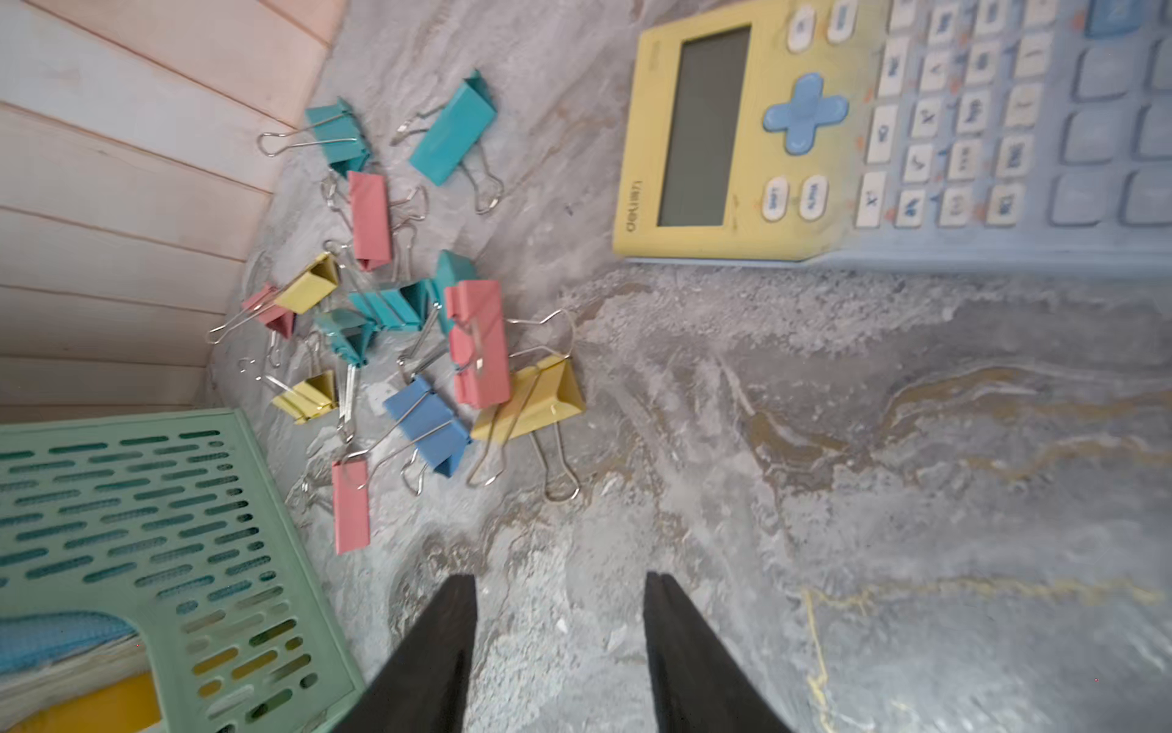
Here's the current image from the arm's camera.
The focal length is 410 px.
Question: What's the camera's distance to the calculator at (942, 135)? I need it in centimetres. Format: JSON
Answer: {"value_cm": 10.9}

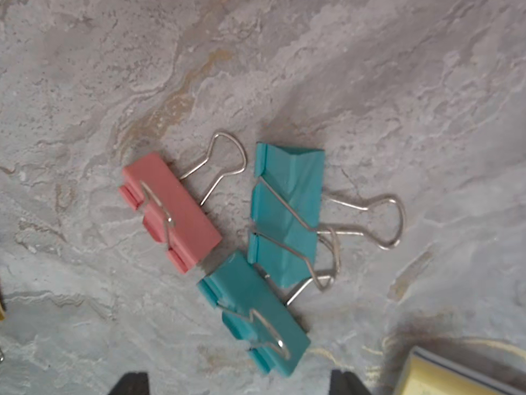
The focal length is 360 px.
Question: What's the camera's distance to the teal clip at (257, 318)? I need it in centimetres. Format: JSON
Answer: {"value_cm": 15.7}

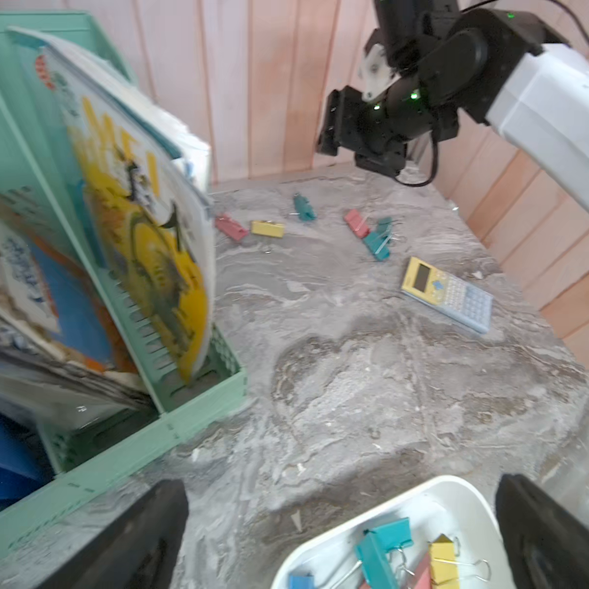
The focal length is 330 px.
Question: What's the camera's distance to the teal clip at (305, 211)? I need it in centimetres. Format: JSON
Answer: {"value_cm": 58.8}

